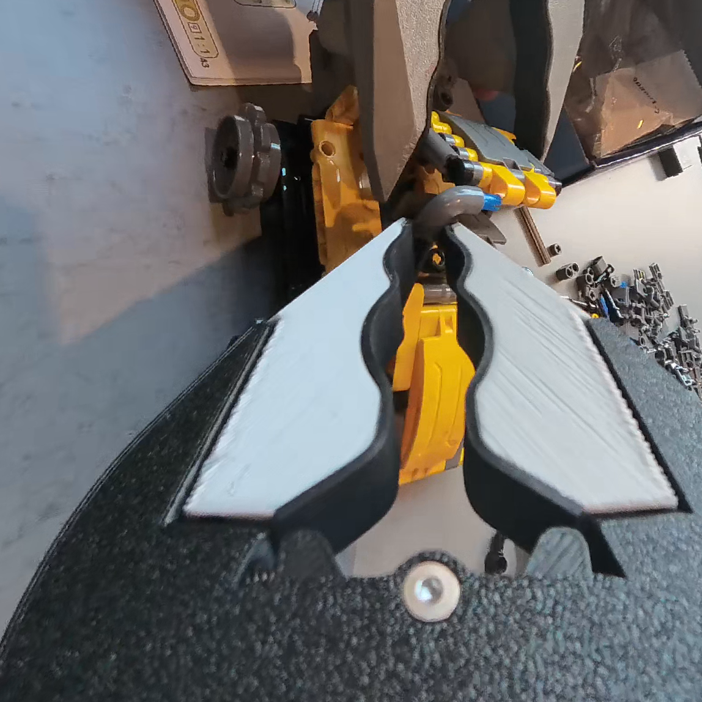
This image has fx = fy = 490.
Now determine: the point at [176, 278] or the point at [537, 206], which is farther from the camera? That would be the point at [176, 278].
Now determine: the point at [79, 142] or the point at [559, 213], which is farther from the camera? That would be the point at [559, 213].
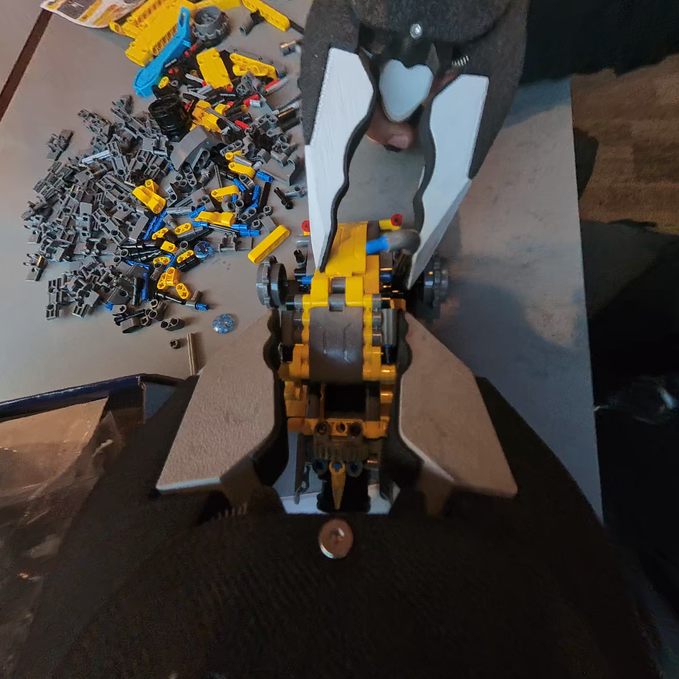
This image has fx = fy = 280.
Now determine: the point at [669, 402] or the point at [225, 461], which is farther from the camera? That would be the point at [669, 402].
Now determine: the point at [303, 316] or the point at [595, 38], which is farther from the camera? That would be the point at [595, 38].
